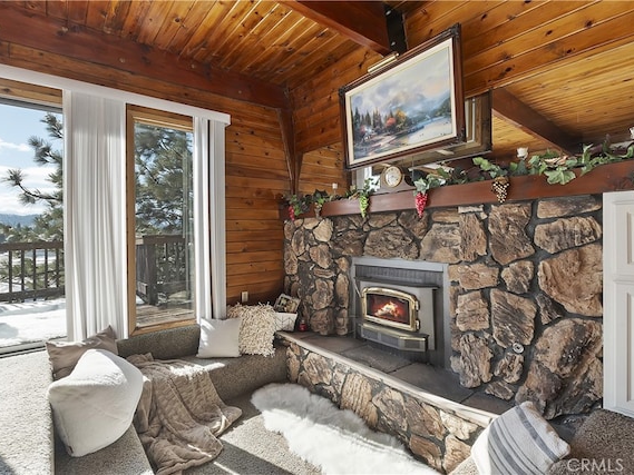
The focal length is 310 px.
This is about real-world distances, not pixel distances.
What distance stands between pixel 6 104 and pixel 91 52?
720 mm

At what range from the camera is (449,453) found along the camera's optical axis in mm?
1810

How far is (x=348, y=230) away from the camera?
289 cm

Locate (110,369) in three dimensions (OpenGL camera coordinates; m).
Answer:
(-1.09, -0.70, -1.64)

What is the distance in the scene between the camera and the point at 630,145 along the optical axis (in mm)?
1491

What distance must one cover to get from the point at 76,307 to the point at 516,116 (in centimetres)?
338

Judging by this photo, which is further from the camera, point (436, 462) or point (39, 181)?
point (39, 181)

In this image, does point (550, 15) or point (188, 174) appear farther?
point (188, 174)

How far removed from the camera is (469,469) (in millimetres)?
1353

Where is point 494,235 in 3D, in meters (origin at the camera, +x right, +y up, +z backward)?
(1.04, 0.01, -1.88)

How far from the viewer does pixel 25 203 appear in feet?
7.59

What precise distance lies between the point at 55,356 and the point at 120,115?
1850 millimetres

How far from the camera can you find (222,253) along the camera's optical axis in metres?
3.01

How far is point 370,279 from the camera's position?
2746 millimetres

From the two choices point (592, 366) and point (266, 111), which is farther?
point (266, 111)

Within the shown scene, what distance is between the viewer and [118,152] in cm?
253

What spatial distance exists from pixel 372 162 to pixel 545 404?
184 cm

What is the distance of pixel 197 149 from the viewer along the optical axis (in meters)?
2.92

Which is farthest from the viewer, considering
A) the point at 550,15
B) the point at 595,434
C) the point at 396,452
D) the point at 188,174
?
the point at 188,174

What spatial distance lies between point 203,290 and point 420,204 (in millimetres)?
2058

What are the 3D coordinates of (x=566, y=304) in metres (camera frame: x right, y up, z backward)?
(1.28, -0.34, -1.64)

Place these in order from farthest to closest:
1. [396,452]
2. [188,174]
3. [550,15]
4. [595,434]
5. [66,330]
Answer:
[188,174] > [66,330] > [396,452] > [550,15] > [595,434]

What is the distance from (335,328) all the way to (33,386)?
2198 millimetres
